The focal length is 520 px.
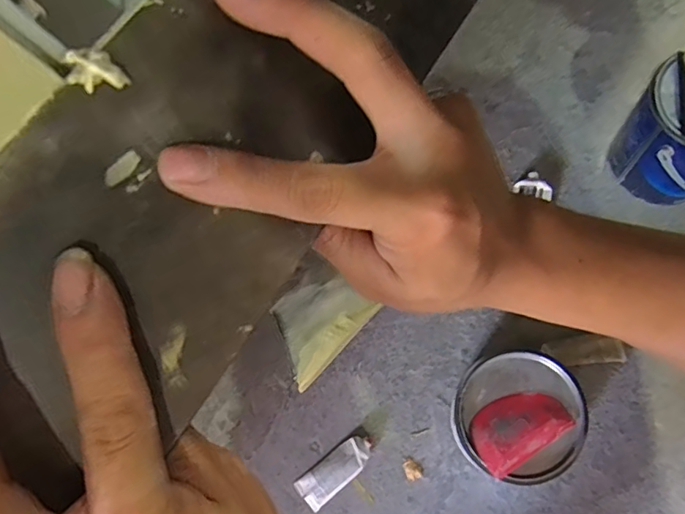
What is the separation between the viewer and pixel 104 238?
6.54 inches

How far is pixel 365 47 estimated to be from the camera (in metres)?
0.169

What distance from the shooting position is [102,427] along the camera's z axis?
15.2 cm

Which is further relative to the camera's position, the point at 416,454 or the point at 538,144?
the point at 538,144

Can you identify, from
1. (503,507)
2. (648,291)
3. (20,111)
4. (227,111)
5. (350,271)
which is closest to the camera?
(20,111)

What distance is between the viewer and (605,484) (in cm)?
60.4

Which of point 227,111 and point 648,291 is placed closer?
point 227,111

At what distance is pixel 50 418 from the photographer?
0.163 meters

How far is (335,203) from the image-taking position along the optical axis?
0.580ft

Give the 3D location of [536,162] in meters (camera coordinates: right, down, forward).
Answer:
(0.299, -0.143, 0.766)

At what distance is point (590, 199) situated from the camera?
73.2cm

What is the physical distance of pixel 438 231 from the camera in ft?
0.608

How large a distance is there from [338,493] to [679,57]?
2.287 feet

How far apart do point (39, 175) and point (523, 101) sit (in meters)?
0.771

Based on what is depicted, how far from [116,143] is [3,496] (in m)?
0.097

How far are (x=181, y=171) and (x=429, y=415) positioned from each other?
0.579m

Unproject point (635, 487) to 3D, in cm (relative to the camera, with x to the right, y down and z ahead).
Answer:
(36.9, 28.9, 59.7)

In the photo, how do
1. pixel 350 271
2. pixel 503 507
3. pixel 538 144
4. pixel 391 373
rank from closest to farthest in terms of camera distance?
pixel 350 271 → pixel 503 507 → pixel 391 373 → pixel 538 144

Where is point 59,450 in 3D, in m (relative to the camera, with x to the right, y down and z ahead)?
(-0.082, 0.057, 0.162)

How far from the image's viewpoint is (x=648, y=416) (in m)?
0.620

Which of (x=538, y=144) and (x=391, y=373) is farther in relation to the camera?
(x=538, y=144)

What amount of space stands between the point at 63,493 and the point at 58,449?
1.3cm

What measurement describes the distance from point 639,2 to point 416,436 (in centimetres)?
77.5
